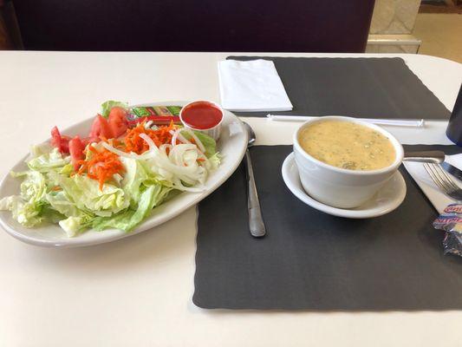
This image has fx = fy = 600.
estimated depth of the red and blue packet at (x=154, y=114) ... 81.1 cm
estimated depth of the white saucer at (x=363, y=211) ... 64.9 cm
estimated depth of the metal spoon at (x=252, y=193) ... 70.2 cm
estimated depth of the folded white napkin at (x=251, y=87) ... 93.6 cm
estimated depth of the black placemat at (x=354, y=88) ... 95.7 cm
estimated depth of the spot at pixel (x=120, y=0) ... 127.2 cm
